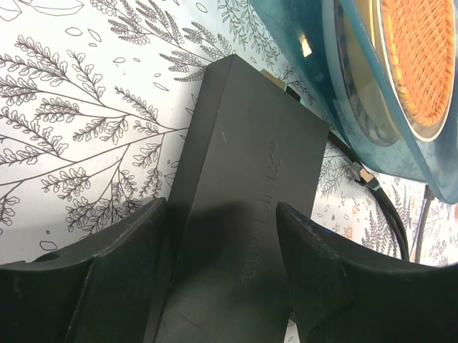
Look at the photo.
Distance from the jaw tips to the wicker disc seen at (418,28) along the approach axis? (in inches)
7.6 inches along the approach axis.
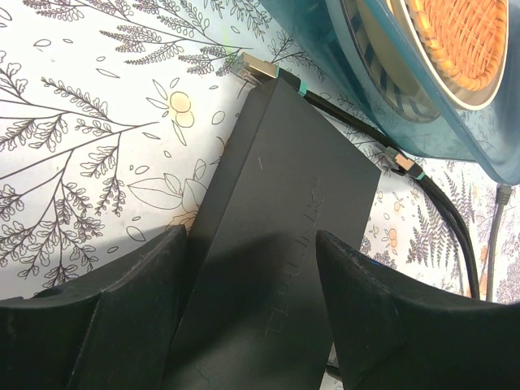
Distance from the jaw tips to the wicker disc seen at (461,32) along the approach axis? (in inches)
6.3 inches along the approach axis.
